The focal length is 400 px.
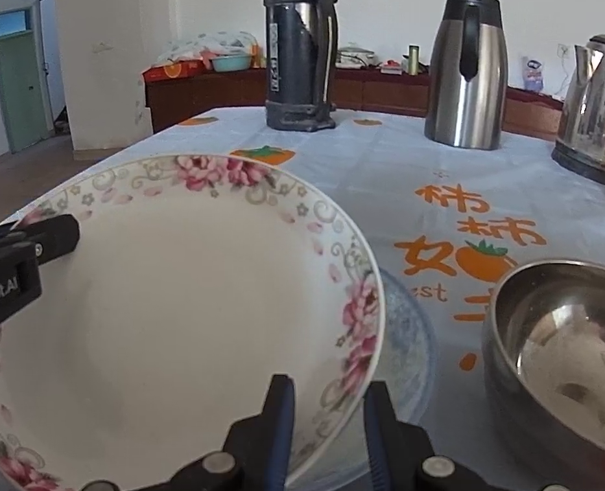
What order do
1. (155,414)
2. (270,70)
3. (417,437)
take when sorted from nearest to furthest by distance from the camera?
(417,437)
(155,414)
(270,70)

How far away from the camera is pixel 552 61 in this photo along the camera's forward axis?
6.467 feet

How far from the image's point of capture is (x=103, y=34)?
291.2 centimetres

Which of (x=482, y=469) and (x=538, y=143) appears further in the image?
(x=538, y=143)

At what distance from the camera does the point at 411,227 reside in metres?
0.334

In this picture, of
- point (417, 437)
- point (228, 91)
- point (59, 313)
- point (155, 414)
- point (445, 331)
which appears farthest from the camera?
point (228, 91)

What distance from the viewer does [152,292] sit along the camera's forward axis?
0.173 metres

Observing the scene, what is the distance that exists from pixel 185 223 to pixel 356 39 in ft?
8.627

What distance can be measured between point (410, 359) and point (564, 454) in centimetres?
8.7

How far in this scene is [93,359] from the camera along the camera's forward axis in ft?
0.485

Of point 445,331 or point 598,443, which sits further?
point 445,331

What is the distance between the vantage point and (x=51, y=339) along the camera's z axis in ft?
0.480

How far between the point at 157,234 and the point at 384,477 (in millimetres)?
160

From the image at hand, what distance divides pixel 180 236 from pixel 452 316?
0.165m

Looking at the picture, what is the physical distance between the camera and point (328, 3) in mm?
543

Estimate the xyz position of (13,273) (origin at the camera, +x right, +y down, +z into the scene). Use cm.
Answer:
(-8.6, 0.5, 9.5)

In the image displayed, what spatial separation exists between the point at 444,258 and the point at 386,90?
206.9 centimetres

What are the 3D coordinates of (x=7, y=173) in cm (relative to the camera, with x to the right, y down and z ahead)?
(-351.9, -96.3, 374.8)

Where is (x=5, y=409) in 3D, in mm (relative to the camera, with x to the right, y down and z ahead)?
(-114, 57, 109)

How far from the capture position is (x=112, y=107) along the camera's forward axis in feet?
10.630

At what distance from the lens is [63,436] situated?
0.382ft

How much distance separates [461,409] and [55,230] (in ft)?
0.683

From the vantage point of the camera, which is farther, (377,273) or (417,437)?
(377,273)
